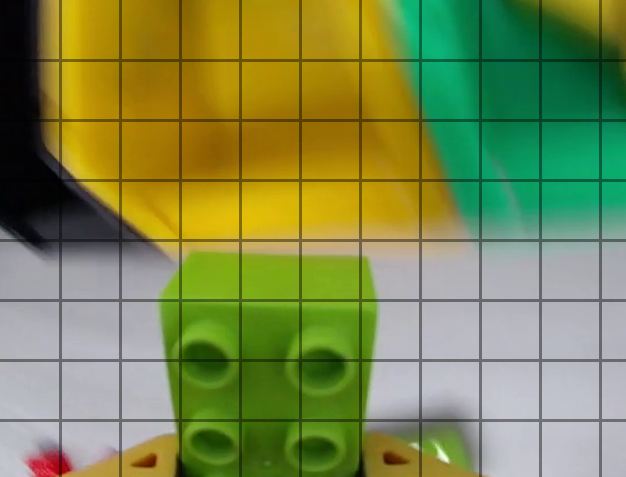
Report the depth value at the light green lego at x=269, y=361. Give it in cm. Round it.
Approx. 6 cm
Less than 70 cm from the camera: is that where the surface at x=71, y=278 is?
Yes
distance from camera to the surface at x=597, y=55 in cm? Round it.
Approx. 13 cm
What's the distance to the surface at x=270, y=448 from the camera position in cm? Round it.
Approx. 7 cm
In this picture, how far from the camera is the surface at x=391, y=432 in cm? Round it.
Approx. 20 cm
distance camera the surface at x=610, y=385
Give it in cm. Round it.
Approx. 15 cm
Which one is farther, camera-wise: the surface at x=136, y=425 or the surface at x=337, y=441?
The surface at x=136, y=425
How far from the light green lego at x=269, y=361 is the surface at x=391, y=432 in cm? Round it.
Approx. 15 cm
